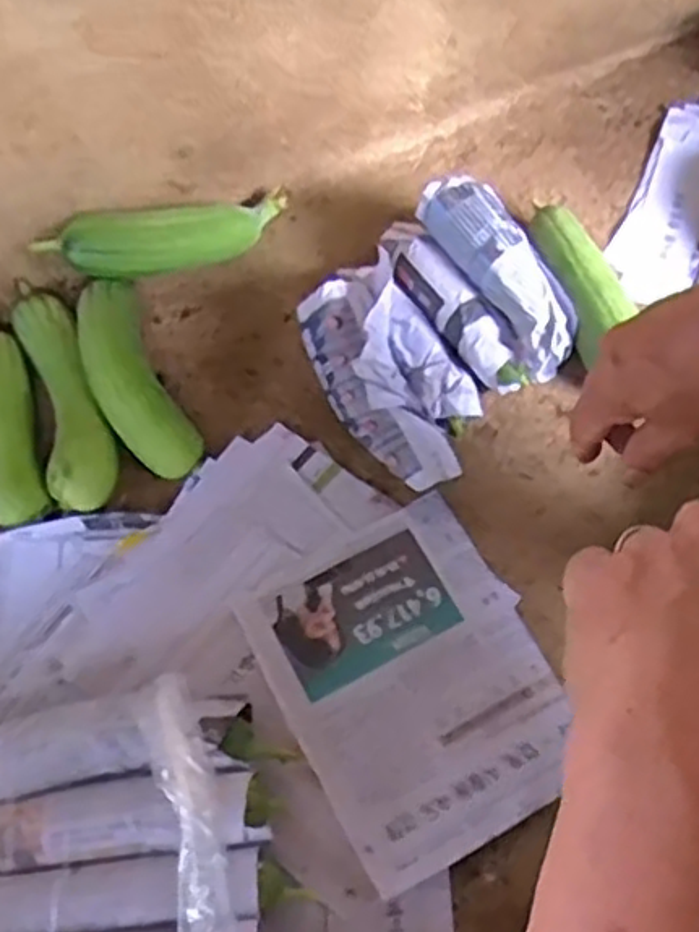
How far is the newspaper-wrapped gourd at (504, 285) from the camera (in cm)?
82.6
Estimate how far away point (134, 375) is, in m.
0.81
